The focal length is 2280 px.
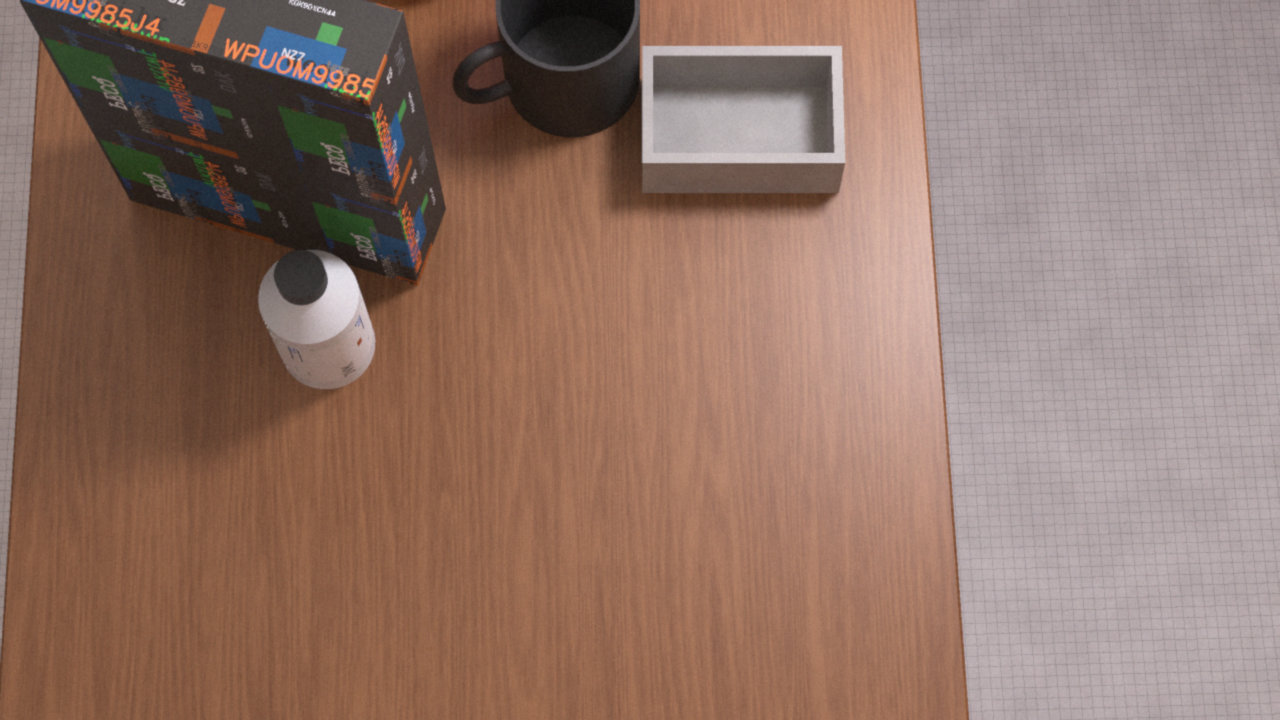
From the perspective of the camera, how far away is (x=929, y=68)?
97.21 inches

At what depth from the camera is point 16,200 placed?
2422mm

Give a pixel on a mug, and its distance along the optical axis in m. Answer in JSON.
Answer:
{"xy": [562, 44], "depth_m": 1.509}

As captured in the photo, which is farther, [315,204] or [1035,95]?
[1035,95]

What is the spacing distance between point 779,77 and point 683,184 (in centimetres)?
9.8

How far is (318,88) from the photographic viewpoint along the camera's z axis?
1200 mm

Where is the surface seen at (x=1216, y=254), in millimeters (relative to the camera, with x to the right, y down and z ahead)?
(608, -111, 2400)

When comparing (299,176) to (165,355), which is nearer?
(299,176)

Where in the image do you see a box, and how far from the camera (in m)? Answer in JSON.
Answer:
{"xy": [260, 118], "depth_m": 1.267}

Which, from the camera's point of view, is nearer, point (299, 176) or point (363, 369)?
point (299, 176)

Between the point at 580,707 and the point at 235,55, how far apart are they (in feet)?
1.46

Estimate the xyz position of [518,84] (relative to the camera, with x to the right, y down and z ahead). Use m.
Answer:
(-0.077, -0.175, 1.448)

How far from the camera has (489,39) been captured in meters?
1.51

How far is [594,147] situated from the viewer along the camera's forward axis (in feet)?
4.89

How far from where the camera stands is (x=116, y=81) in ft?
4.21

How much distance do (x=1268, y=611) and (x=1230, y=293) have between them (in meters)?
0.34

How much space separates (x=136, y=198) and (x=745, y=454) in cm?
42.6

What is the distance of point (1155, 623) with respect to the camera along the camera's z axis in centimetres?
227.4

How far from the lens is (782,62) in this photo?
1.47 meters
